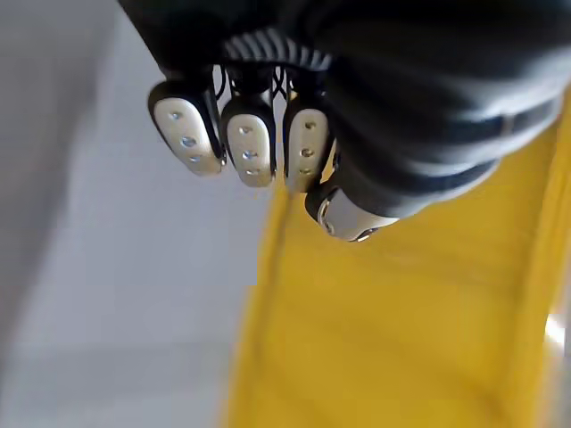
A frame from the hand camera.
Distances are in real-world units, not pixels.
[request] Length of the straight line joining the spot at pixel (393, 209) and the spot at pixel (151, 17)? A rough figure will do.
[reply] Approx. 8 centimetres.
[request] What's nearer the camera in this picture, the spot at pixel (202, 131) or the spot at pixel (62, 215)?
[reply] The spot at pixel (202, 131).
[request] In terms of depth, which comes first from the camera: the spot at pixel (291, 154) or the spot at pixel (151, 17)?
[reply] The spot at pixel (151, 17).
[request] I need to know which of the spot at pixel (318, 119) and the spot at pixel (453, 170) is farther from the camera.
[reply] The spot at pixel (318, 119).
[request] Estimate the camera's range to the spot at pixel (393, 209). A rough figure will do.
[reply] Approx. 8 centimetres.
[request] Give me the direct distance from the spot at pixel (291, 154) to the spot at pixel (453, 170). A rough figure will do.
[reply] Approx. 5 centimetres.
